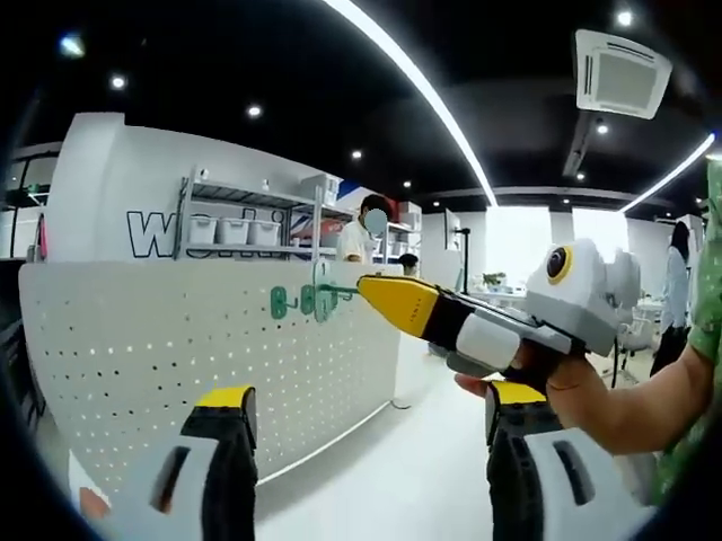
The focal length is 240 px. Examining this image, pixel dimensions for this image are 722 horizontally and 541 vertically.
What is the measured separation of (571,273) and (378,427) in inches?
20.20

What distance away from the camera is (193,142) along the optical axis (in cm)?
182.8

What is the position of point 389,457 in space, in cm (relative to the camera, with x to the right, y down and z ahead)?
(4.4, 35.4, 36.8)

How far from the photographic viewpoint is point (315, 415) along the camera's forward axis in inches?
14.48

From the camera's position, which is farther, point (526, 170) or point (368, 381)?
point (526, 170)

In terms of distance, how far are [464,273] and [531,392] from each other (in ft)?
7.27

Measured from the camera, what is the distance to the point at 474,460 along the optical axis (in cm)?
32.9

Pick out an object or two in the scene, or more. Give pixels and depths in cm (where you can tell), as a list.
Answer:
- white perforated metal pegboard (204, 349): 22.2 cm
- green hook (339, 292)

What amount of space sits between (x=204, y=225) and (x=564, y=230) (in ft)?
22.15

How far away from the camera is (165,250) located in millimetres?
1771

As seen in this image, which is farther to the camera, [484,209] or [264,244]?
[484,209]

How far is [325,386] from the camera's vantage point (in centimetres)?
38.8

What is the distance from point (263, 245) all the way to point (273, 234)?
0.15m

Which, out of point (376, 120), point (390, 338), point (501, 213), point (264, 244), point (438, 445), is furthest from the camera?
point (501, 213)

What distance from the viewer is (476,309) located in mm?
114

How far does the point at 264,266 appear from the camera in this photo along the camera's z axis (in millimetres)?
288

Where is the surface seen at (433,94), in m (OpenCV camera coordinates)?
(0.562, -1.535, 1.522)

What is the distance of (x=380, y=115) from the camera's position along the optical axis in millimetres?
2467
